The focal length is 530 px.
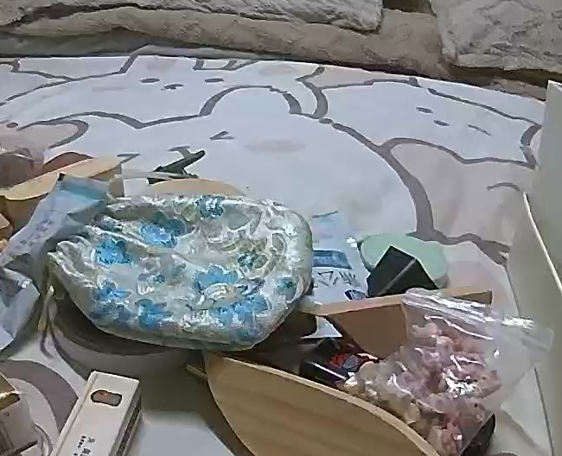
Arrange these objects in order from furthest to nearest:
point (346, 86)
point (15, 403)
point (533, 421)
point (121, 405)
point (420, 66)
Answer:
point (420, 66) > point (346, 86) > point (533, 421) > point (121, 405) > point (15, 403)

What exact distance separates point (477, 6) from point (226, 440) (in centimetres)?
84.9

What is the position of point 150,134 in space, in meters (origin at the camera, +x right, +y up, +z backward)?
(-0.118, 0.090, -0.485)

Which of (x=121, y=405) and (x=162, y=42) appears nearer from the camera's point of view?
(x=121, y=405)

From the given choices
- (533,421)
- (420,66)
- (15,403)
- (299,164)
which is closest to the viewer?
(15,403)

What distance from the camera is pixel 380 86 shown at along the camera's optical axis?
66.0cm

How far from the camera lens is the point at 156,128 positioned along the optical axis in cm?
49.8

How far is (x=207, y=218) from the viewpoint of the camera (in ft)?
0.78

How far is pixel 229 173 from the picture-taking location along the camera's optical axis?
39.4cm

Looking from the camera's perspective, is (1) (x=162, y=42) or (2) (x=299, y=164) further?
(1) (x=162, y=42)

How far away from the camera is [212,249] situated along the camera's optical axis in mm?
224

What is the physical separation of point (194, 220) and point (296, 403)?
104 millimetres

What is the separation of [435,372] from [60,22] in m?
0.88

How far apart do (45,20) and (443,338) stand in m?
0.89

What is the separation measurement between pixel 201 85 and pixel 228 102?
0.08 meters

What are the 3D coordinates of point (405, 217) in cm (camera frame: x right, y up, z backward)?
(8.2, 0.9, -34.8)

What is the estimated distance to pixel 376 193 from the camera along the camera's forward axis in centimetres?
37.7

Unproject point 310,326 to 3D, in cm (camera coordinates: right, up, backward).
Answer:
(1.2, -4.0, -21.5)

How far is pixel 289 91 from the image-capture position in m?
0.61

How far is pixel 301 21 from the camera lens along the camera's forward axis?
2.660 ft

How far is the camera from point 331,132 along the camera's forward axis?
0.48m

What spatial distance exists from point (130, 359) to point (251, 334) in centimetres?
5.6
